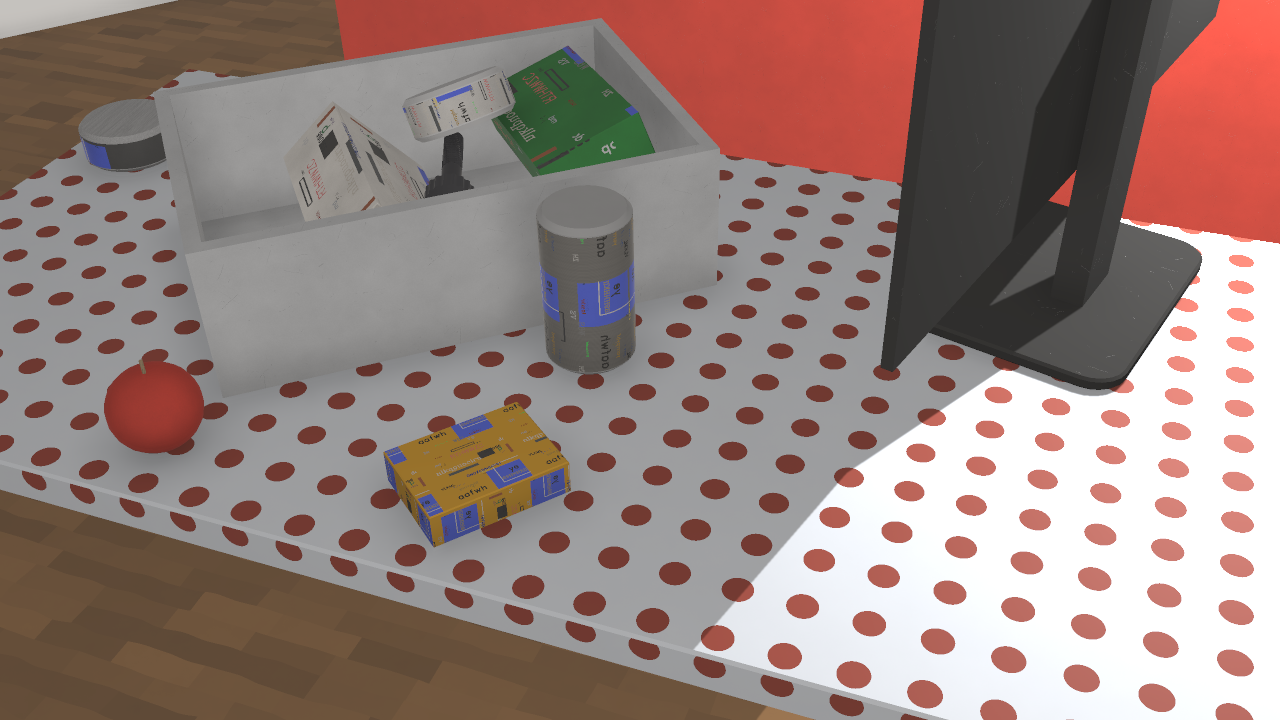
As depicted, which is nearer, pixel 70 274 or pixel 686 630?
pixel 686 630

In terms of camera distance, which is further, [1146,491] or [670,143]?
[670,143]

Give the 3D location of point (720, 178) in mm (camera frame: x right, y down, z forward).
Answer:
(71, -161, 1172)

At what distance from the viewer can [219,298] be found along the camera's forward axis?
88.8 centimetres

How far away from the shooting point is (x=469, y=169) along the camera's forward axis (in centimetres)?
118.5

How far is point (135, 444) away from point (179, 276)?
23.7 cm

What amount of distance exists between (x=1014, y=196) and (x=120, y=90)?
2.607 meters

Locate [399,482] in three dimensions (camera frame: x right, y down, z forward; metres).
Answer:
(-0.152, 0.077, 0.834)

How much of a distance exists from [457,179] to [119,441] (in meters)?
0.304

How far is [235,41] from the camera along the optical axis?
318.0 centimetres

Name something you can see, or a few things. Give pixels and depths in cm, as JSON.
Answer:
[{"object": "box", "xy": [476, 473], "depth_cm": 82.7}]

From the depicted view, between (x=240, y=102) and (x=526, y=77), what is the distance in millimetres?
235

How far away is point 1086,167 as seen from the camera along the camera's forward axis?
929 millimetres

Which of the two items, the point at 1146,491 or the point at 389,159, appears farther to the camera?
the point at 389,159

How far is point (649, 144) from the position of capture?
39.79 inches

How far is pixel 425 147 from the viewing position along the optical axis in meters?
1.157

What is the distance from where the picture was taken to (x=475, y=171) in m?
1.183

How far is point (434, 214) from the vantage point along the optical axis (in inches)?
35.86
